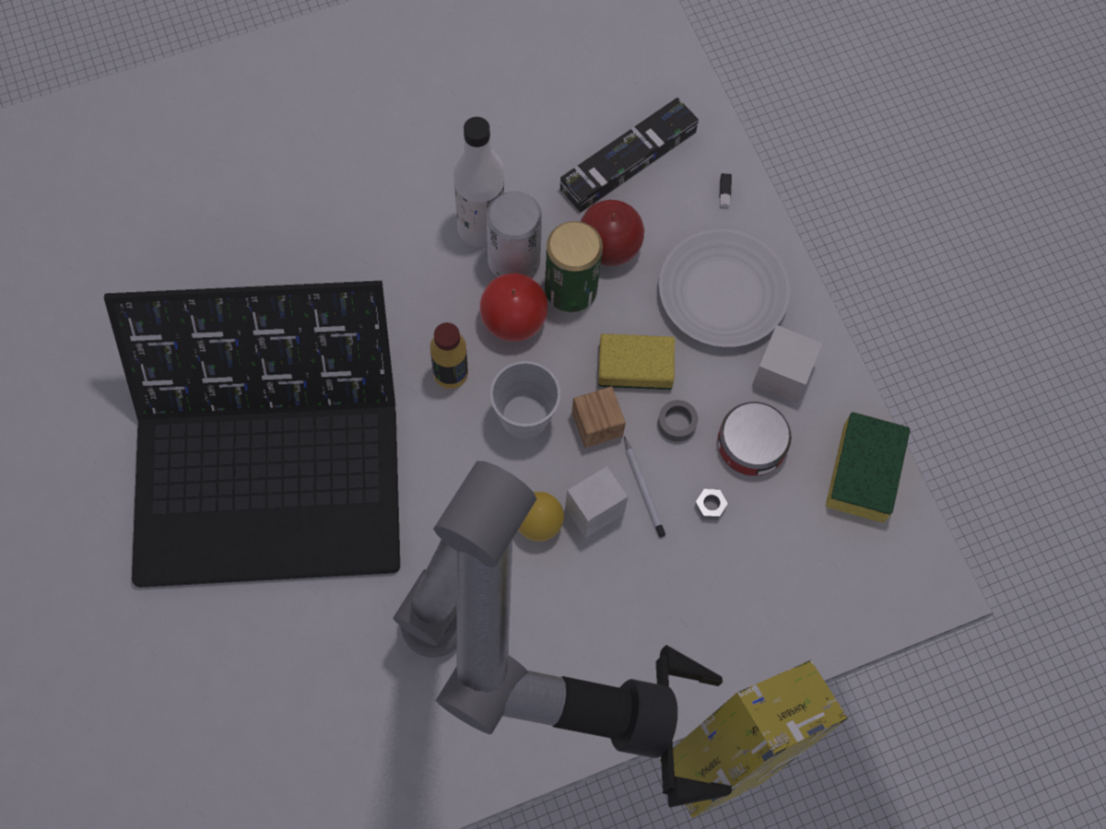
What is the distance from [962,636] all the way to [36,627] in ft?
4.876

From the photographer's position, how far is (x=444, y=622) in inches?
61.82

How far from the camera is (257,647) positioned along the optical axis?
1660 millimetres

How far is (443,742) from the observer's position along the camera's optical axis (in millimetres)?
1627

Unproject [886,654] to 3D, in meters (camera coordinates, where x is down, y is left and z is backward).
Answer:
(0.275, -0.382, -1.675)

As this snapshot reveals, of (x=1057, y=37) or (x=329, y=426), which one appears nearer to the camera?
(x=329, y=426)

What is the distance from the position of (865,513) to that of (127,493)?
86.9cm

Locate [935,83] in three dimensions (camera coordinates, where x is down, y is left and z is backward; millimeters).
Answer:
(-639, -738, -2819)

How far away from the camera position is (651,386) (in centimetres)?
177.7

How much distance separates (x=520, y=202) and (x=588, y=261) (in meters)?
0.112

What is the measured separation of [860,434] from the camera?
5.675 ft

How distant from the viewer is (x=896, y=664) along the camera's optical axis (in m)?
2.408

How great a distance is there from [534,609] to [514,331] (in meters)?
0.332

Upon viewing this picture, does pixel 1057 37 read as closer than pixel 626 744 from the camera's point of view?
No

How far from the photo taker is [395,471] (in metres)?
1.728

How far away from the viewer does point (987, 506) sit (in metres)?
2.511

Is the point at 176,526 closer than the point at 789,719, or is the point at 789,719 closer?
the point at 789,719
